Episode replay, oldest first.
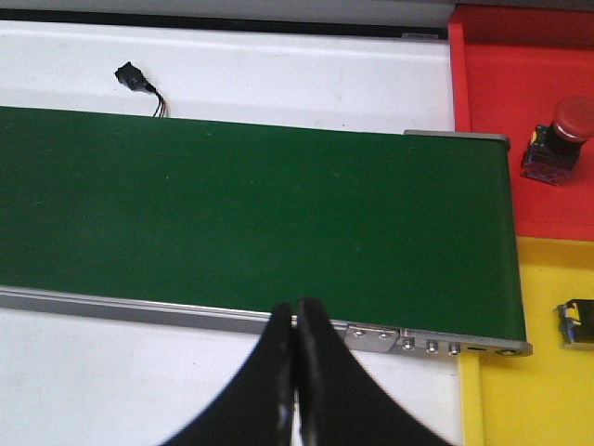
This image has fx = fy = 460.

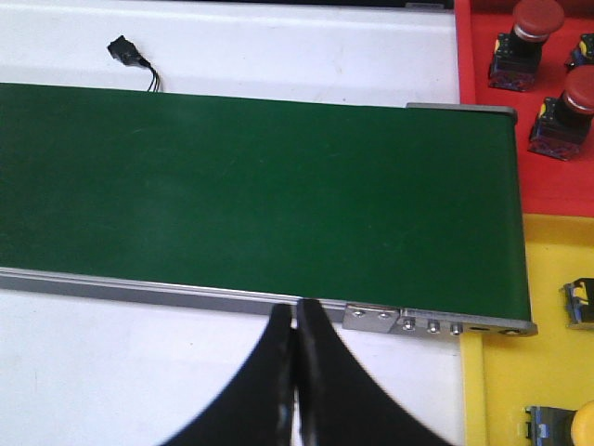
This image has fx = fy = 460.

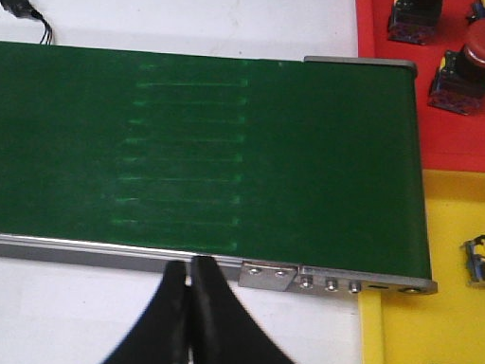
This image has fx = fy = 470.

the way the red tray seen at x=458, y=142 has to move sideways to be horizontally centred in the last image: left.
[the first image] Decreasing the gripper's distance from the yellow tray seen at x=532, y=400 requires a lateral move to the right.
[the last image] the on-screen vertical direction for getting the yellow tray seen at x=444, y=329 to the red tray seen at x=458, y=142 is up
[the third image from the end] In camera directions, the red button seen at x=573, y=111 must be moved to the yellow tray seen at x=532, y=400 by 0.040 m left, 0.207 m down and 0.019 m back.
